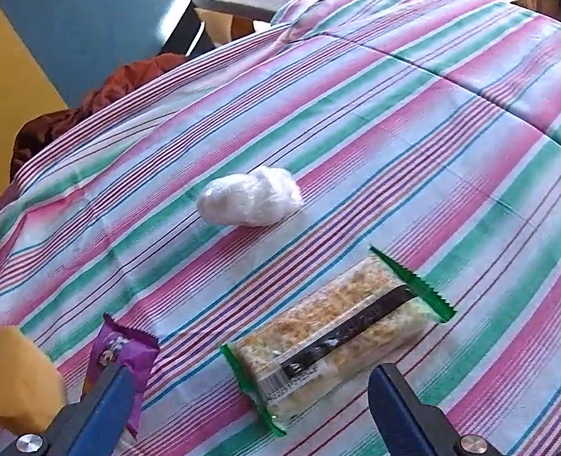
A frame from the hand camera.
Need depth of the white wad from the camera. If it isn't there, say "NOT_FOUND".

22.9 cm

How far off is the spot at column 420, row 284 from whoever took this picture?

18.4 cm

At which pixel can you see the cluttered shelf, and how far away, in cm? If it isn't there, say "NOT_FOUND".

NOT_FOUND

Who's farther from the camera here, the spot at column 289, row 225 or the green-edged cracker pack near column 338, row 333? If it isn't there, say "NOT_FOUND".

the spot at column 289, row 225

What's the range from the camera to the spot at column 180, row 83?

41.9 cm

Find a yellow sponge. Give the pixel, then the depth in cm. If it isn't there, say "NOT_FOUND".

column 21, row 381, 16.4 cm

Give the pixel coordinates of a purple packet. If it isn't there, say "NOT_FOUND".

column 139, row 353

